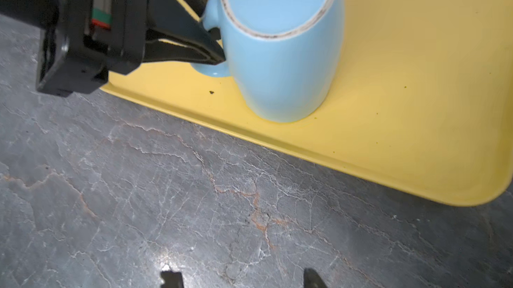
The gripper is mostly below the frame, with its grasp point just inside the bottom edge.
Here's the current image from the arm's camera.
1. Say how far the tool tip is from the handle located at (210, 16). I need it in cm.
My estimate: 13.3 centimetres.
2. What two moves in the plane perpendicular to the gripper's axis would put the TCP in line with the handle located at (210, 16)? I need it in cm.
You'd move 1.7 centimetres left and 9.1 centimetres up.
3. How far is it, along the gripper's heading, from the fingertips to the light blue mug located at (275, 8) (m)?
0.069 metres more.
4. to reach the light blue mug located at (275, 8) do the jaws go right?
yes
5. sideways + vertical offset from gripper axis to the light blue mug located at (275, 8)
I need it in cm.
Shift 1.8 centimetres right and 9.3 centimetres up.
